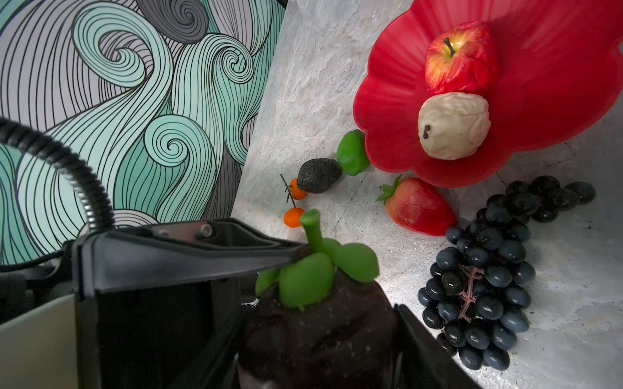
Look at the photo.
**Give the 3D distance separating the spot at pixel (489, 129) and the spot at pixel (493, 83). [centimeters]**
My estimate is 4.5 centimeters.

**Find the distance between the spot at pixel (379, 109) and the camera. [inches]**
Approximately 12.7 inches.

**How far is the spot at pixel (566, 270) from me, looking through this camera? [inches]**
7.2 inches.

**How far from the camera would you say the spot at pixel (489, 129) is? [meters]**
Estimated at 0.238 meters.

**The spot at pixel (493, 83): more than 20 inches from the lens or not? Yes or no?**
No.

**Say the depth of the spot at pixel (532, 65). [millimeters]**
Roughly 225 millimeters.

